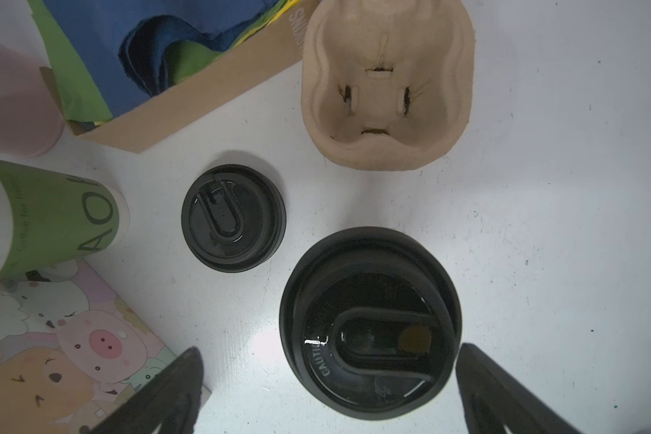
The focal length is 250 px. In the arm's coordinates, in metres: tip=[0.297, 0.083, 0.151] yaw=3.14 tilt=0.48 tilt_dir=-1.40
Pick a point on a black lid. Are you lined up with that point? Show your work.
Black lid: pixel (233, 208)
Where the gripper would land: (323, 338)
Gap right in the image ≈ -0.077 m
Gap up in the image ≈ 0.058 m
Image right, in the arm's axes = (cos(yaw), sin(yaw)) = (cos(3.14), sin(3.14)) = (-1.000, 0.002)
Image up, in the arm's axes = (-sin(yaw), cos(yaw)) = (-0.002, -1.000)
Move = gap right · image right + gap up · image up = -0.077 · (-1.000, 0.002) + 0.058 · (-0.002, -1.000) = (0.077, -0.058) m
Target = tip + move = (0.297, 0.083) + (0.077, -0.058) = (0.374, 0.025) m
Length of the move = √(0.077² + (-0.058)²) = 0.096 m
Lined up (within 0.02 m)? 0.096 ≥ 0.02, so no
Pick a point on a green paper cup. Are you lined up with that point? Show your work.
Green paper cup: pixel (21, 218)
Where the gripper would land: (323, 338)
Gap right in the image ≈ -0.192 m
Gap up in the image ≈ 0.050 m
Image right, in the arm's axes = (cos(yaw), sin(yaw)) = (cos(3.14), sin(3.14)) = (-1.000, 0.002)
Image up, in the arm's axes = (-sin(yaw), cos(yaw)) = (-0.002, -1.000)
Move = gap right · image right + gap up · image up = -0.192 · (-1.000, 0.002) + 0.050 · (-0.002, -1.000) = (0.192, -0.050) m
Target = tip + move = (0.297, 0.083) + (0.192, -0.050) = (0.489, 0.033) m
Length of the move = √(0.192² + (-0.050)²) = 0.198 m
Lined up (within 0.02 m)? 0.198 ≥ 0.02, so no
